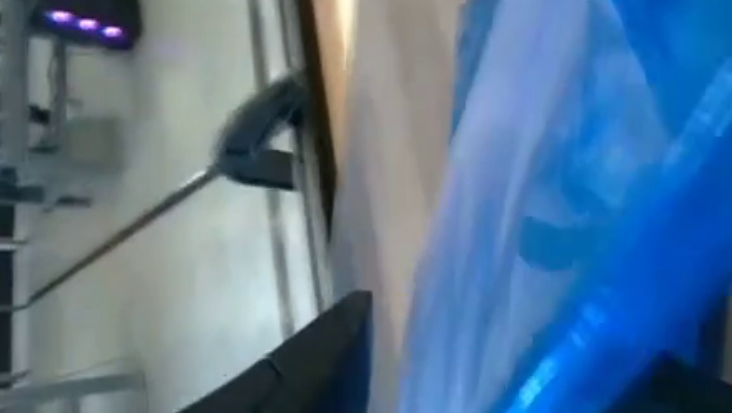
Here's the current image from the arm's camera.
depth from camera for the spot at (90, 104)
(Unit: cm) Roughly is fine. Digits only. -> 349
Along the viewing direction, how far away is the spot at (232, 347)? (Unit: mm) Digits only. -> 2031
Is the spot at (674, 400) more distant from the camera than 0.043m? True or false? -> true
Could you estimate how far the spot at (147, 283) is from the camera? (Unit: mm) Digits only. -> 2652
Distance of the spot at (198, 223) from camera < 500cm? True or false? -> true
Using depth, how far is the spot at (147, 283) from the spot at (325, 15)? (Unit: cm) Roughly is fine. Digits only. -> 255
